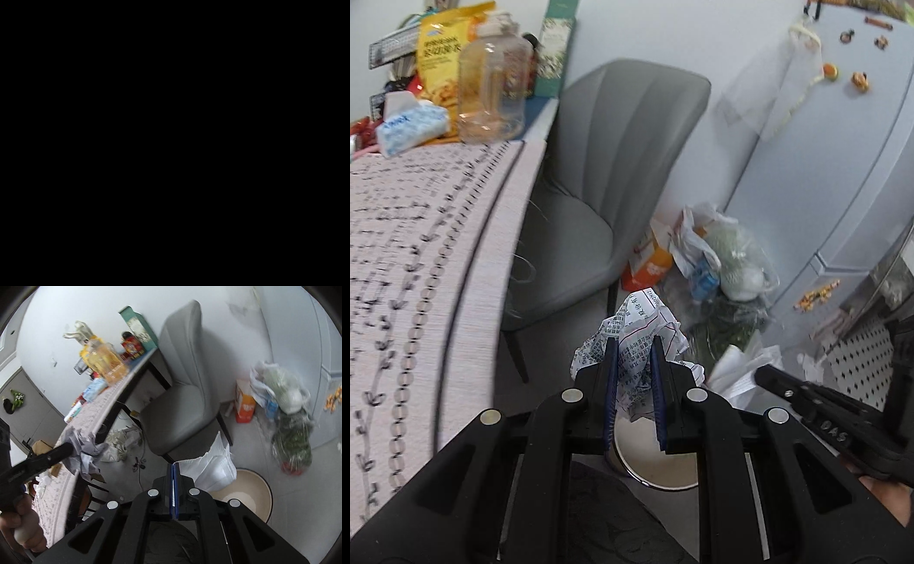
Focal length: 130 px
<question>Find the depth of the crumpled ball at [83, 450]. Measure in mm. Return JSON.</question>
<answer>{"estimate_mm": 143}</answer>
<question>Please estimate how far the point at [209, 396] lies from the orange carton at [244, 406]. Measure in mm. Return JSON.</question>
<answer>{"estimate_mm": 437}</answer>
<question>What's the distance to the orange carton at [244, 406] from the camera position (mm)? Return JSON.</question>
<answer>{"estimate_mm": 778}</answer>
<question>I need to know: is the point at [199, 426] over 300 millimetres from the camera? Return JSON.</question>
<answer>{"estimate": true}</answer>
<question>Need the camera-distance difference: the point at [226, 415] minus the point at [209, 396]. Measure in mm. Return JSON.</question>
<answer>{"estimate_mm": 521}</answer>
